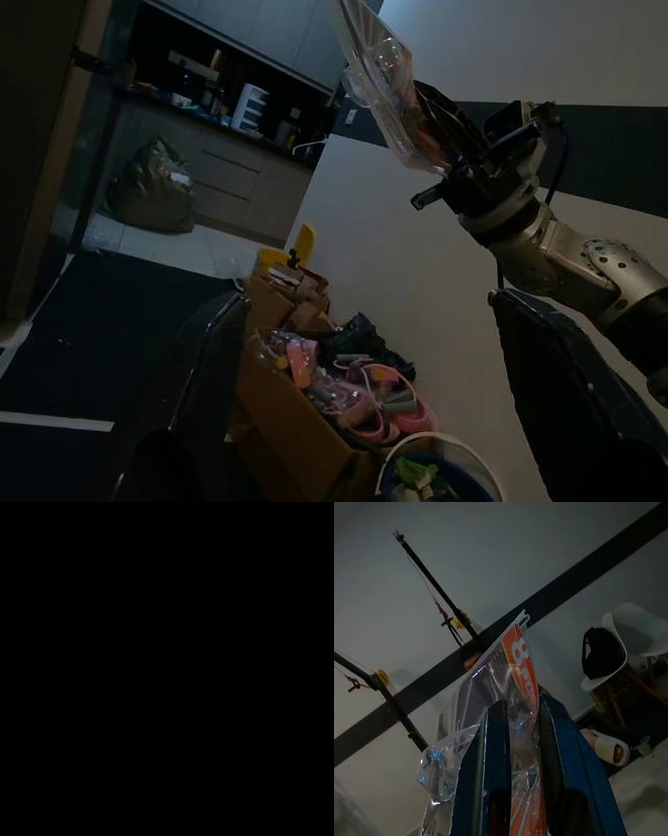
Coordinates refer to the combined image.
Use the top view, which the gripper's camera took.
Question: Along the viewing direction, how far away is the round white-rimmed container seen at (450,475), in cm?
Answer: 92.3cm

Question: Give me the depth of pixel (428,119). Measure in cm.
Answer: 30.7cm

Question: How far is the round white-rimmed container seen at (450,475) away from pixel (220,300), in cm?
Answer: 100.0cm

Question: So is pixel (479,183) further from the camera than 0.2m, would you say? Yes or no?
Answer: yes

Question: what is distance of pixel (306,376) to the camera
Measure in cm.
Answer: 98.6cm

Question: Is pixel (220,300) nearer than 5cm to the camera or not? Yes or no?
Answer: no

